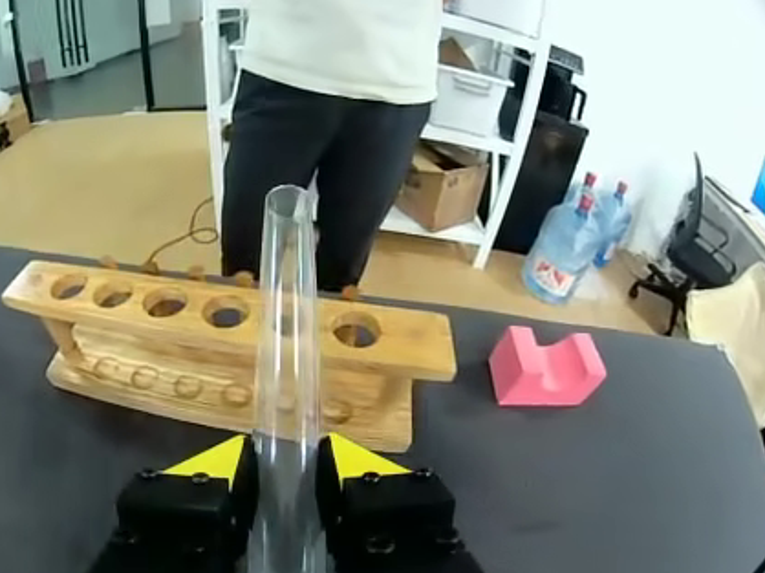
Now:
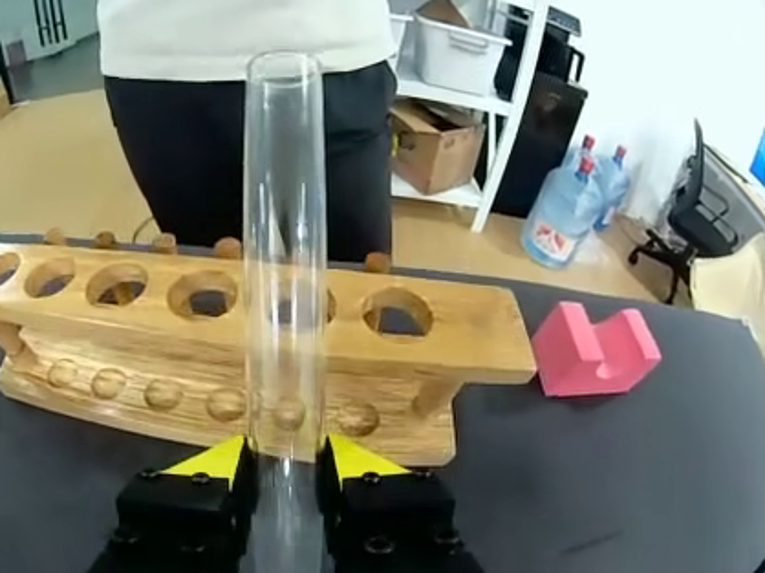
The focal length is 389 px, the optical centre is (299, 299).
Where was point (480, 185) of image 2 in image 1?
[483, 223]
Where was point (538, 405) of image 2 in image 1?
[494, 412]
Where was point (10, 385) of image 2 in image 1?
[59, 376]
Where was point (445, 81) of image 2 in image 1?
[450, 122]
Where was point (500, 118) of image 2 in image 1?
[503, 157]
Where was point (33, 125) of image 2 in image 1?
[53, 145]
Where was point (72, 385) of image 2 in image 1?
[114, 377]
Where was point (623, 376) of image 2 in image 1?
[570, 390]
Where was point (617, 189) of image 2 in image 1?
[618, 224]
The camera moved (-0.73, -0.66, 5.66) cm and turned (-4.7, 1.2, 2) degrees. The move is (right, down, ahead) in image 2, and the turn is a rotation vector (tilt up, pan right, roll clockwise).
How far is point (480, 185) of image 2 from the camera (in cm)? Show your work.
Same point in image 1: (483, 223)
Lens distortion: too large to triangulate
Depth by eye ≈ 148.0 cm
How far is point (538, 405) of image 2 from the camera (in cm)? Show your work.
Same point in image 1: (494, 412)
Lens distortion: too large to triangulate
Depth by eye ≈ 18.1 cm
